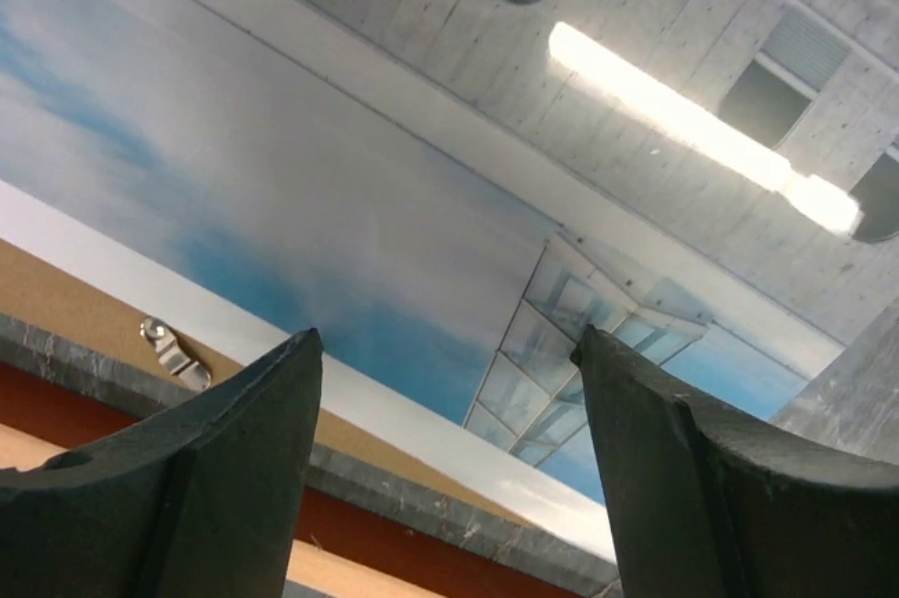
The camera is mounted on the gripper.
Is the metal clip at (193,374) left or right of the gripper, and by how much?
Best guess: 0.068 metres to the left.
